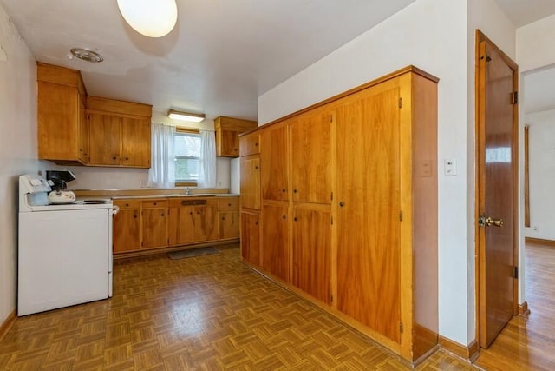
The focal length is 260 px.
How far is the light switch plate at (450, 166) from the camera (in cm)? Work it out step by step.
Opposite edges: (450, 158), (450, 176)
Actual size ≈ 11.8 cm
Size in the image = 176 - 158 = 18 px
Distance = focal length × actual size / size in the image = 260 × 11.8 / 18 = 170.4 cm
